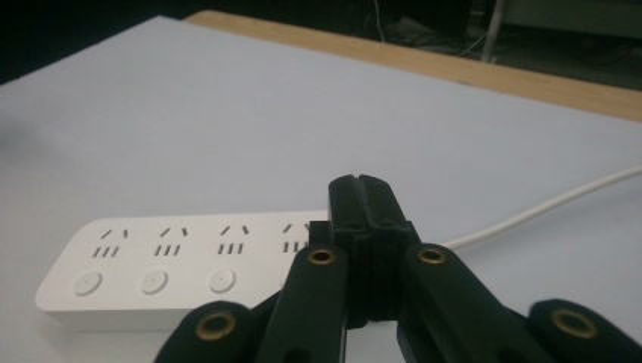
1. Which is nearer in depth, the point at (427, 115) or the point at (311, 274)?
point at (311, 274)
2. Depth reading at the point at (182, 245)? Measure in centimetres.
21.7
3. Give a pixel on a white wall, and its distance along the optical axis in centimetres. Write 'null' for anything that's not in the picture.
null
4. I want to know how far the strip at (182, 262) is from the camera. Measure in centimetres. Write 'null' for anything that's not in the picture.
20.8
